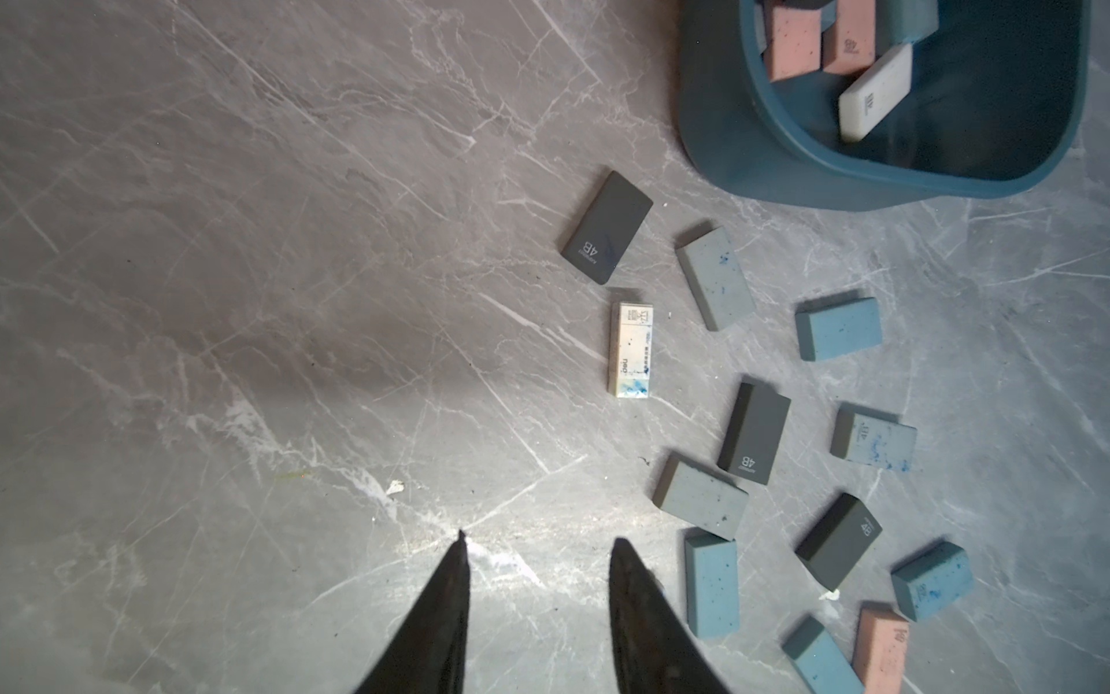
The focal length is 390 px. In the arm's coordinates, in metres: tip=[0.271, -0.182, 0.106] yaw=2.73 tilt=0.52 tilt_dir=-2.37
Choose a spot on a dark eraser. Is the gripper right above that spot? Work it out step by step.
Dark eraser: pixel (607, 229)
Going straight down, the gripper lands at: (502, 455)
Error right in the image ≈ 0.048 m
Error up in the image ≈ 0.101 m
Image right, in the arm's axes = (cos(yaw), sin(yaw)) = (cos(2.73), sin(2.73)) = (-0.916, 0.400)
Image up, in the arm's axes = (-sin(yaw), cos(yaw)) = (-0.400, -0.916)
Move = error right × image right + error up × image up = 0.048 × (-0.916, 0.400) + 0.101 × (-0.400, -0.916) = (-0.084, -0.073) m
Target = tip + move = (0.271, -0.182) + (-0.084, -0.073) = (0.187, -0.255) m
Length of the move = √((-0.084)² + (-0.073)²) = 0.111 m
Lined up (within 0.02 m)? 0.111 ≥ 0.02, so no
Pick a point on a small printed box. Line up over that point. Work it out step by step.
Small printed box: pixel (630, 336)
Going straight down, the gripper lands at: (502, 455)
Error right in the image ≈ 0.058 m
Error up in the image ≈ 0.054 m
Image right, in the arm's axes = (cos(yaw), sin(yaw)) = (cos(2.73), sin(2.73)) = (-0.916, 0.400)
Image up, in the arm's axes = (-sin(yaw), cos(yaw)) = (-0.400, -0.916)
Move = error right × image right + error up × image up = 0.058 × (-0.916, 0.400) + 0.054 × (-0.400, -0.916) = (-0.075, -0.026) m
Target = tip + move = (0.271, -0.182) + (-0.075, -0.026) = (0.196, -0.208) m
Length of the move = √((-0.075)² + (-0.026)²) = 0.079 m
Lined up before the move (within 0.02 m)? 0.079 ≥ 0.02, so no
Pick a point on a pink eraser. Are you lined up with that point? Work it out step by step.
Pink eraser: pixel (792, 56)
Going straight down, the gripper lands at: (502, 455)
Error right in the image ≈ 0.142 m
Error up in the image ≈ 0.184 m
Image right, in the arm's axes = (cos(yaw), sin(yaw)) = (cos(2.73), sin(2.73)) = (-0.916, 0.400)
Image up, in the arm's axes = (-sin(yaw), cos(yaw)) = (-0.400, -0.916)
Move = error right × image right + error up × image up = 0.142 × (-0.916, 0.400) + 0.184 × (-0.400, -0.916) = (-0.204, -0.112) m
Target = tip + move = (0.271, -0.182) + (-0.204, -0.112) = (0.067, -0.294) m
Length of the move = √((-0.204)² + (-0.112)²) = 0.233 m
Lined up (within 0.02 m)? 0.233 ≥ 0.02, so no
